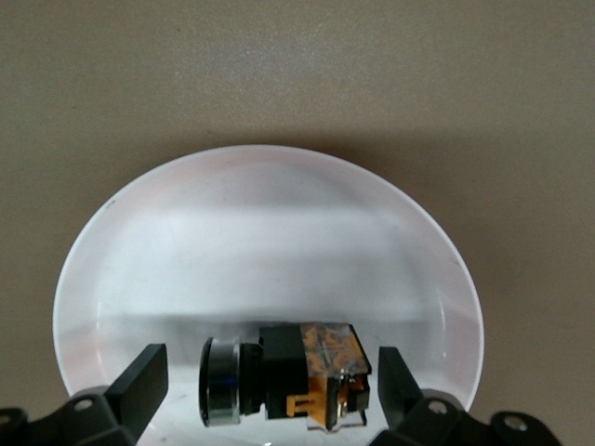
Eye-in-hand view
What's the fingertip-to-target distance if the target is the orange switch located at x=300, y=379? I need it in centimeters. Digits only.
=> 2.8
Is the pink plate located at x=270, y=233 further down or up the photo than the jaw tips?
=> Up
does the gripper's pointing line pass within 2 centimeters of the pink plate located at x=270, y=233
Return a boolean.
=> False
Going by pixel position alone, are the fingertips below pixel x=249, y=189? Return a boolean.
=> True
